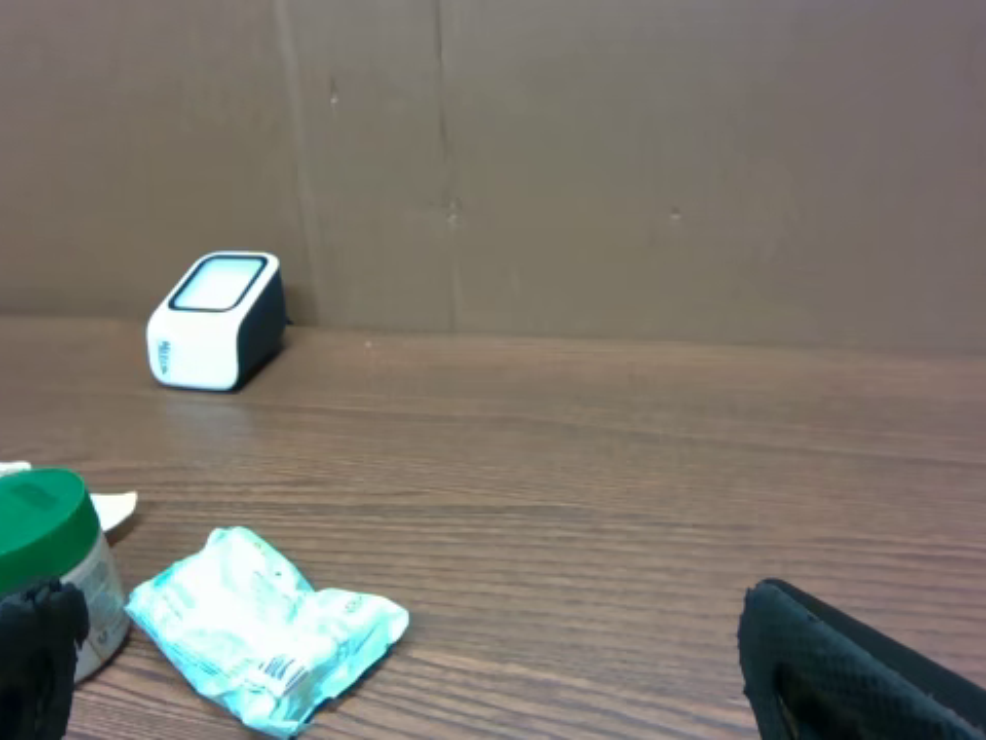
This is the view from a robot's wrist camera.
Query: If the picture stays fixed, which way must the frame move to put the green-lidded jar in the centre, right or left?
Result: left
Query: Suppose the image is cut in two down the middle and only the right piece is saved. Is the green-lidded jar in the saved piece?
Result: no
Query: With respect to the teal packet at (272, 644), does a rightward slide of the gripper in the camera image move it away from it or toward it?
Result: away from it
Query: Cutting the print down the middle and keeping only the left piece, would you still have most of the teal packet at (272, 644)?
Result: yes
